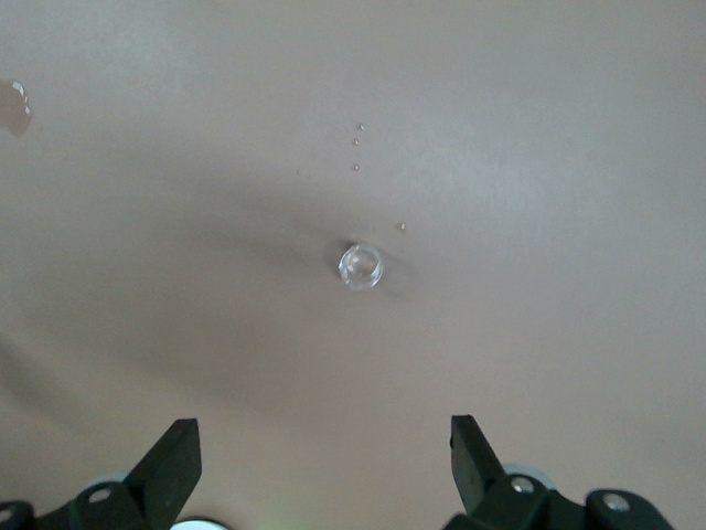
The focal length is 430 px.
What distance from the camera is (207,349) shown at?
0.610 metres

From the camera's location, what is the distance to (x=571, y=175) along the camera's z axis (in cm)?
51.8

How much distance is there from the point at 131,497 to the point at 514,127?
528mm

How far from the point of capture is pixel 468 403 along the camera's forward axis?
1.934ft

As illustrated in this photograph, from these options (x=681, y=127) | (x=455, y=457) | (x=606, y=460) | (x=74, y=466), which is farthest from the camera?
(x=74, y=466)

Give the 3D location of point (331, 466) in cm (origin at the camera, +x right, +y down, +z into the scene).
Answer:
(-3.6, 29.6, 62.9)

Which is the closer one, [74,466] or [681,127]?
[681,127]

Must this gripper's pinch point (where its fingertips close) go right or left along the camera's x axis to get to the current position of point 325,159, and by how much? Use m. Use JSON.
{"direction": "left", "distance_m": 0.027}

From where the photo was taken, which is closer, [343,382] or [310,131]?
[310,131]

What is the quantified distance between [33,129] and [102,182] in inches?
4.49

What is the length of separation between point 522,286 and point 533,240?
0.061m

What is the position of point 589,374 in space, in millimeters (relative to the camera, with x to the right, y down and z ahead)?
(312, 145, 566)

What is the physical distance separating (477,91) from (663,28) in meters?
0.212

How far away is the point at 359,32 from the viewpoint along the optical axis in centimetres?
50.9

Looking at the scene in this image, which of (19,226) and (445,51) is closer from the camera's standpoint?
(445,51)

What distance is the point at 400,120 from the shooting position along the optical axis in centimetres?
52.4

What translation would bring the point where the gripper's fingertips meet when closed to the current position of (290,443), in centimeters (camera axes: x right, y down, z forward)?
(-8.5, 20.1, 46.4)

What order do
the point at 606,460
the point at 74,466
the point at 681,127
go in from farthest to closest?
the point at 74,466 → the point at 606,460 → the point at 681,127

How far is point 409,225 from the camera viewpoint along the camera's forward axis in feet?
1.801

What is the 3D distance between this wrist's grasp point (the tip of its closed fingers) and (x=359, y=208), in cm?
41.0

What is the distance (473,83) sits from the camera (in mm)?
508

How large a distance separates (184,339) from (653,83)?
26.81 inches

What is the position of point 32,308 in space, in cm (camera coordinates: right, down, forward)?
(-47.7, 6.2, 62.4)

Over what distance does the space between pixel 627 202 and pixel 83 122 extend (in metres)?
0.706

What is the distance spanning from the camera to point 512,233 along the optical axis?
0.539 metres

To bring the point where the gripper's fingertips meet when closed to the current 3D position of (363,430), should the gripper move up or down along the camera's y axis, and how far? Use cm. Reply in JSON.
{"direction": "down", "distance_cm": 17.5}

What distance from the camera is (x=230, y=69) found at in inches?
20.91
